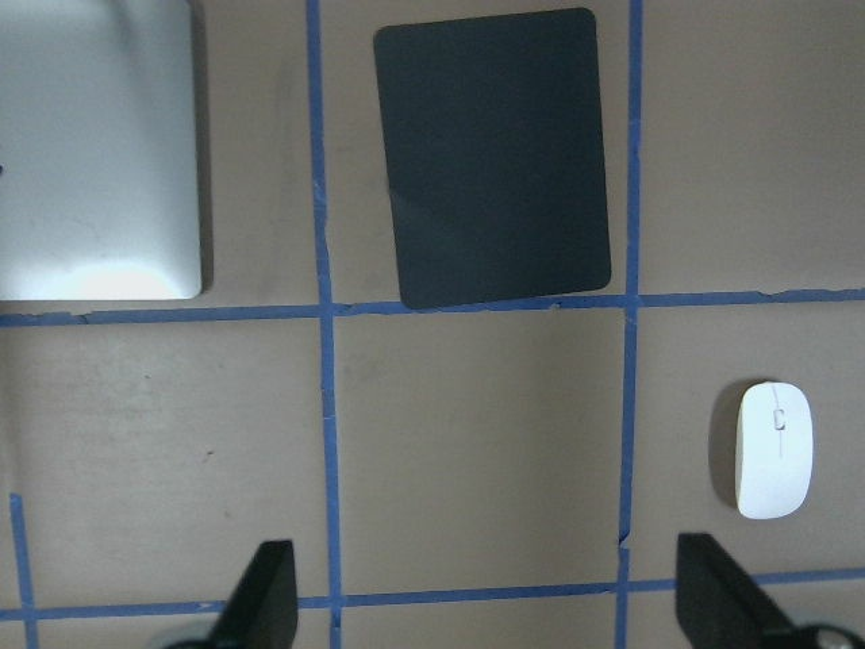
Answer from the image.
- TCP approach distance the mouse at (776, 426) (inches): 12.8
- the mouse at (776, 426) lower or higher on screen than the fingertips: higher
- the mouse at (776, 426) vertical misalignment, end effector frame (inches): down: 2.1
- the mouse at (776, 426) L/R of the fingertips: right
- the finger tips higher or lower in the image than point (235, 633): higher
